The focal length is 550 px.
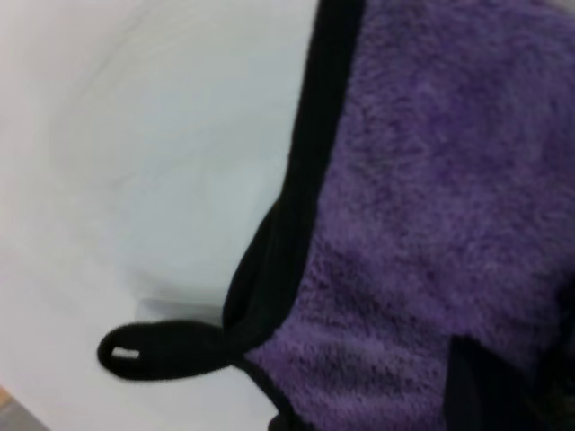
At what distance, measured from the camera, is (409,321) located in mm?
134

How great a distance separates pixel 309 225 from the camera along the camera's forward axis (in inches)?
5.24

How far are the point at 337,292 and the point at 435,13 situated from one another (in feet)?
0.222

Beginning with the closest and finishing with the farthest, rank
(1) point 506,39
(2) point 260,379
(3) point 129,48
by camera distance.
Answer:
(1) point 506,39
(3) point 129,48
(2) point 260,379

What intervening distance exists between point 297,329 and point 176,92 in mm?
68

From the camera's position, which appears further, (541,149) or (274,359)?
(274,359)

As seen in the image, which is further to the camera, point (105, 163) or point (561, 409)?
point (105, 163)

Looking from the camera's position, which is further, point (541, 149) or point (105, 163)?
point (105, 163)

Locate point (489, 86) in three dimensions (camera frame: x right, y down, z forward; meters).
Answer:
(0.042, -0.027, 0.112)

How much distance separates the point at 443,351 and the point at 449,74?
0.065 meters

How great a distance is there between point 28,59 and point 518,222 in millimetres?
127

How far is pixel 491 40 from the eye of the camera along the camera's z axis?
0.360 ft

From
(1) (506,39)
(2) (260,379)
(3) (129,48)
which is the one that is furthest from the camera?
(2) (260,379)

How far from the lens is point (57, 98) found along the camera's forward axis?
0.479ft

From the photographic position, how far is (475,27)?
109 millimetres

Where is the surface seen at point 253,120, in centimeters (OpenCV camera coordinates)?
(-0.7, -2.3, 12.7)

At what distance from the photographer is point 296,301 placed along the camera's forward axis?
0.142 meters

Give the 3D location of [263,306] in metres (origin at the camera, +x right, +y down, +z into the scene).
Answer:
(-0.005, 0.023, 0.144)

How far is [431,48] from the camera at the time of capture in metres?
0.112

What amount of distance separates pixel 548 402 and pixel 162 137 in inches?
4.21

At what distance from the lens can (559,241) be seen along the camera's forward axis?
0.383ft

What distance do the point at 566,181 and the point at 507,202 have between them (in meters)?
0.012

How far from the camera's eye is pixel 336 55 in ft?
0.386
